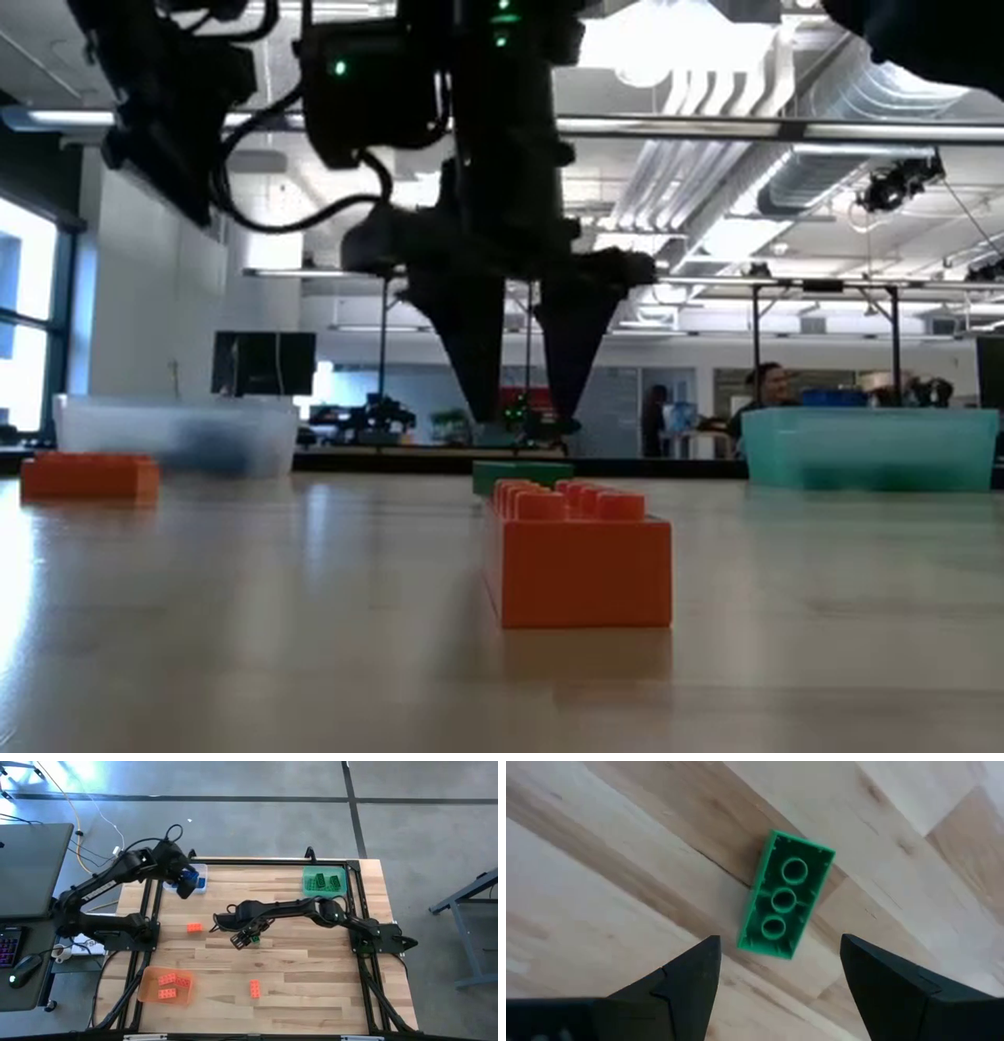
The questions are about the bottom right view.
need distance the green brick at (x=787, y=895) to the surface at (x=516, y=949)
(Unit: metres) 0.162 metres
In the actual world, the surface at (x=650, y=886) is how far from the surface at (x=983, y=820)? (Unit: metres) 0.194 metres
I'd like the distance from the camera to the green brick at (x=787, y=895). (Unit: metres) 0.129 metres
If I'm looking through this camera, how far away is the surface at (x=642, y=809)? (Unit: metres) 0.126 metres
